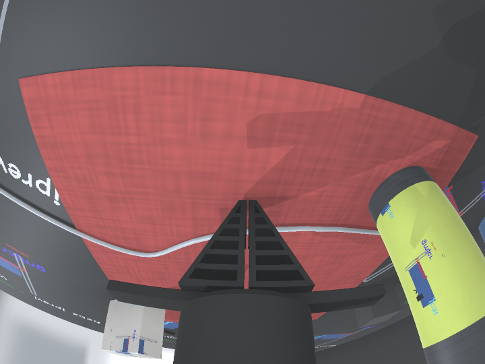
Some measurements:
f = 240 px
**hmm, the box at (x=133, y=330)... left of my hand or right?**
Left

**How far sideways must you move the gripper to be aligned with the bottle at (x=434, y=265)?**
Right 9.3 cm

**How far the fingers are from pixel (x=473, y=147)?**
About 17.7 cm

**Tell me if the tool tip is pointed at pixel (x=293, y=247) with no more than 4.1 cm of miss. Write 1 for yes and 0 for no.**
0

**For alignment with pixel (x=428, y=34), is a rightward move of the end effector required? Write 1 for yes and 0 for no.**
1

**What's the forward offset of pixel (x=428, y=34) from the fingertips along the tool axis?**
About 0.7 cm

